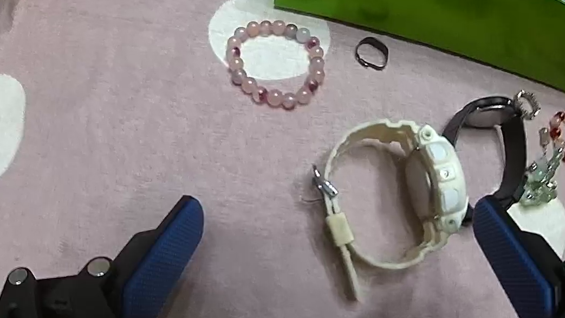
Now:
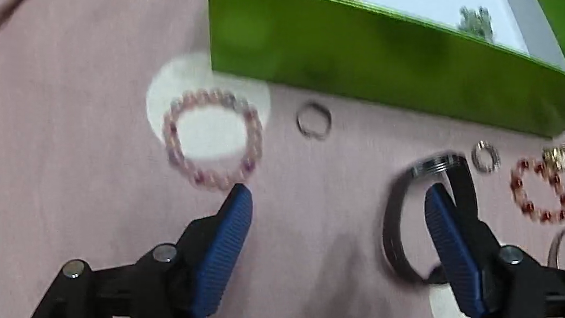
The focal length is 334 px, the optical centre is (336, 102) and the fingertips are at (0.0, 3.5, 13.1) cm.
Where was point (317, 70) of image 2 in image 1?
[372, 12]
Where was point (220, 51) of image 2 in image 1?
out of view
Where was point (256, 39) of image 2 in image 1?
out of view
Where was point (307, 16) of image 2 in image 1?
out of view
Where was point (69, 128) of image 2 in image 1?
[126, 51]
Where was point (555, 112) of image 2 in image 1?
out of view
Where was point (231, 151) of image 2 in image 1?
[294, 74]
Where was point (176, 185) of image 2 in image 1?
[238, 103]
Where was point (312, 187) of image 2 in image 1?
[371, 110]
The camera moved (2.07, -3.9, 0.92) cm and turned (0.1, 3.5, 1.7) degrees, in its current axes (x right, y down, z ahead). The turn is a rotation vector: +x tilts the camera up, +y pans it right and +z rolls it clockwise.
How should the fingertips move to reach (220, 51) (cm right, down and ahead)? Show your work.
Match in image 1: out of view, so can't triangulate
Depth by eye ≈ 17.0 cm
Right of the camera ≈ -6.2 cm
Down from the camera ≈ -2.7 cm
Offset = (right, down, depth) - fingertips = (-6.2, -2.7, 17.0) - (0.0, 3.5, 13.1) = (-6.2, -6.2, 3.9) cm
Would the fingertips close on that exact spot? no
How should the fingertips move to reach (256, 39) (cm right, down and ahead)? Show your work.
Match in image 1: out of view, so can't triangulate
Depth by eye ≈ 16.1 cm
Right of the camera ≈ -4.0 cm
Down from the camera ≈ -3.1 cm
Offset = (right, down, depth) - fingertips = (-4.0, -3.1, 16.1) - (0.0, 3.5, 13.1) = (-4.0, -6.6, 3.0) cm
Would the fingertips close on that exact spot? no
